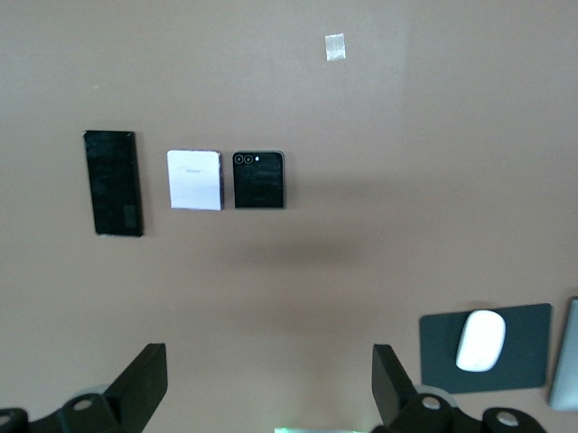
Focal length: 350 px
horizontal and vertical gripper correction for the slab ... 25cm left and 9cm up
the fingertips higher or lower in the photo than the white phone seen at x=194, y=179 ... Lower
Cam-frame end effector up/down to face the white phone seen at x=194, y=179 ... Up
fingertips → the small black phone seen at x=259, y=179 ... 37cm
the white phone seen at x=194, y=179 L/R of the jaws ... Left
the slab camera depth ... 51cm
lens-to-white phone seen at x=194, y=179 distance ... 50cm
